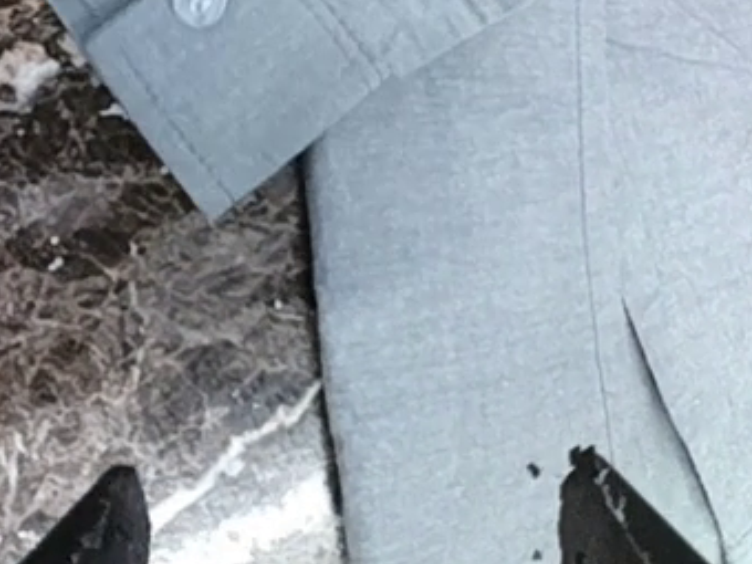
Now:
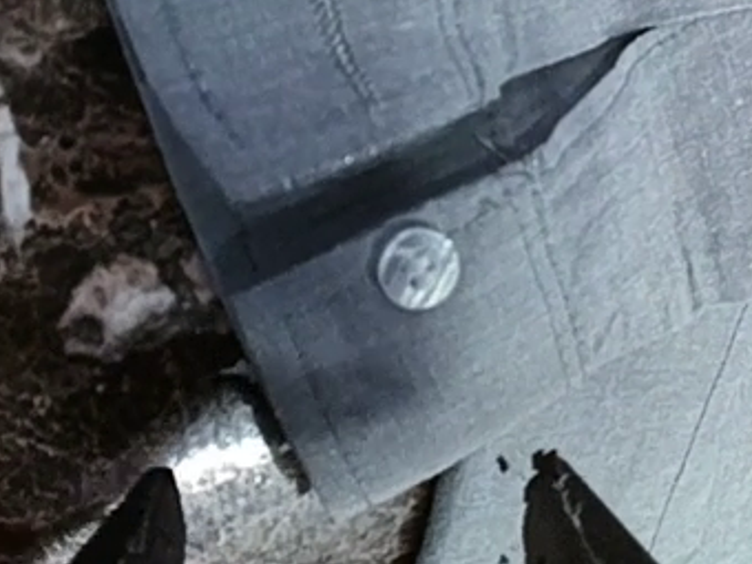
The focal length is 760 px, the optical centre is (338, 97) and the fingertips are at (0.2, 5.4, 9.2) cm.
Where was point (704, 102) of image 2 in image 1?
out of view
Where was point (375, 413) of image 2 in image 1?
[202, 109]
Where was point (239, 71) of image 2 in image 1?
out of view
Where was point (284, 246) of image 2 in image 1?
[114, 8]
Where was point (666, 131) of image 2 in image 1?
out of view
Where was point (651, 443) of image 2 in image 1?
[528, 165]
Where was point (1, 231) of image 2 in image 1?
out of view
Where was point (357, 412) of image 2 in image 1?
[188, 110]
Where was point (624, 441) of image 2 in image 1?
[495, 162]
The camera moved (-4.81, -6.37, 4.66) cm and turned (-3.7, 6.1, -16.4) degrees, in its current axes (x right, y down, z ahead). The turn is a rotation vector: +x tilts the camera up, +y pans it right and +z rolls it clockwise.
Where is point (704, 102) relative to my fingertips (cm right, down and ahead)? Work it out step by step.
Match in image 1: out of view, so can't triangulate
Depth by eye ~ 12.9 cm
Right of the camera ~ 6.7 cm
Down from the camera ~ 0.1 cm
Offset = (right, down, depth) - fingertips = (6.7, 0.1, 12.9) - (0.2, 5.4, 9.2) = (6.5, -5.3, 3.7) cm
Is that point where the fingertips would close? no
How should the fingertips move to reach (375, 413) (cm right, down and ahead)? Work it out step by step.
Match in image 1: (202, 109)
Lens distortion: large, but it mostly cancels out here
Without the rotation = (202, 109) rotated by (3.7, -6.1, 16.4) degrees = (126, 8)
Disparity in y = 8 - 413 = -405 px
Pixels from centre = 8 - 97 = -89 px
Depth = (focal length * move down - pixels from centre * move ahead) / disparity = (760 * (-6.37) - (-89) * 4.66) / (-405) = (-4841.2 - (-414.74)) / (-405) = -4426.46 / (-405) = 10.9 cm
Right of the camera ~ 0.6 cm
Down from the camera ~ 4.8 cm
Offset = (right, down, depth) - fingertips = (0.6, 4.8, 10.9) - (0.2, 5.4, 9.2) = (0.4, -0.6, 1.7) cm
Is that point where the fingertips would close? no
